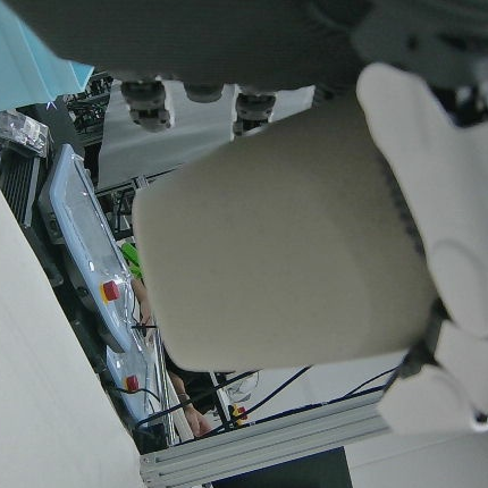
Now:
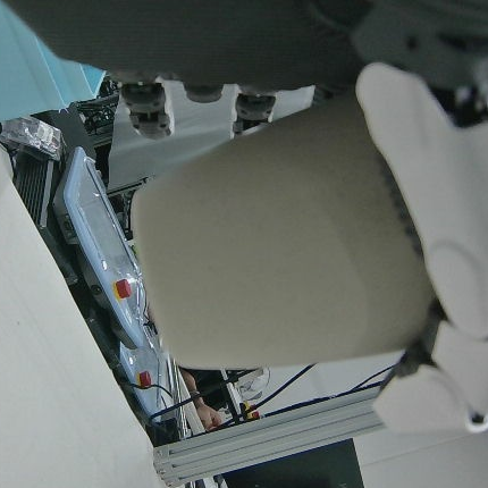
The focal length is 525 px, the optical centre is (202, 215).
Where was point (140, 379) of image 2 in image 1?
[127, 383]
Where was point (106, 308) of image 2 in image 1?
[92, 310]
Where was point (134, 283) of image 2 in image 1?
[122, 284]
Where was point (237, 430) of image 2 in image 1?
[228, 437]
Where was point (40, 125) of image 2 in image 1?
[26, 121]
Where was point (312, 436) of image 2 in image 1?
[304, 444]
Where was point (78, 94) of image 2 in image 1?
[66, 87]
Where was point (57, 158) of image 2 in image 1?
[43, 155]
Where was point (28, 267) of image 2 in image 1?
[10, 268]
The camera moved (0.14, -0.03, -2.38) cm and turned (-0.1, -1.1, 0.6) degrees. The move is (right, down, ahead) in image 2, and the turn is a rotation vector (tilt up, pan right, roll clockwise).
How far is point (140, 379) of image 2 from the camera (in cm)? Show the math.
Match in image 1: (127, 383)
Lens distortion: small
Corrected for the turn = (127, 383) rotated by (0.1, 1.1, -0.6) degrees = (139, 382)
Parallax in y = 382 - 379 = 3 px, too small to triangulate
Estimated depth: about 101.6 cm
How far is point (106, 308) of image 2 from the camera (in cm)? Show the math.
Match in image 1: (92, 310)
Lens distortion: small
Corrected for the turn = (92, 310) rotated by (0.1, 1.1, -0.6) degrees = (104, 310)
Parallax in x = 104 - 106 = -2 px, too small to triangulate
Estimated depth: about 79.4 cm
